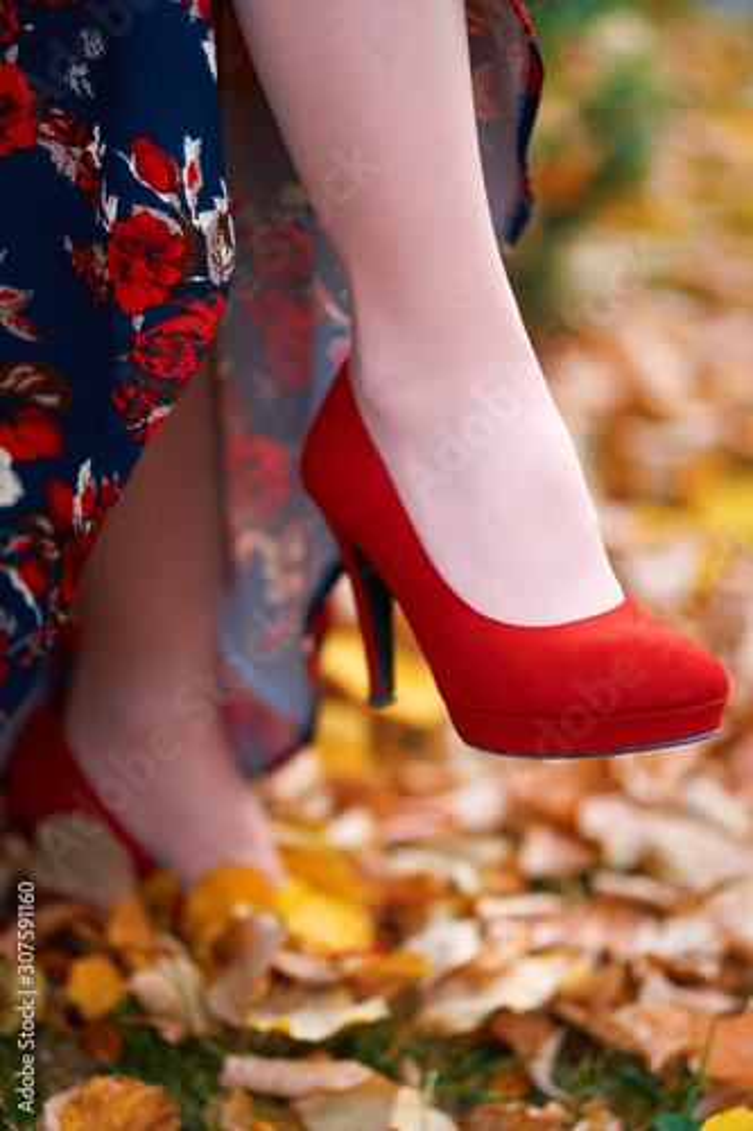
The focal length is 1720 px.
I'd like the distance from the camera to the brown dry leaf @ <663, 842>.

Approx. 90.7 cm.

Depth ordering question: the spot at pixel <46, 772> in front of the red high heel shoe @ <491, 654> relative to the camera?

No.

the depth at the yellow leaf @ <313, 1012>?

Approx. 75.6 cm.

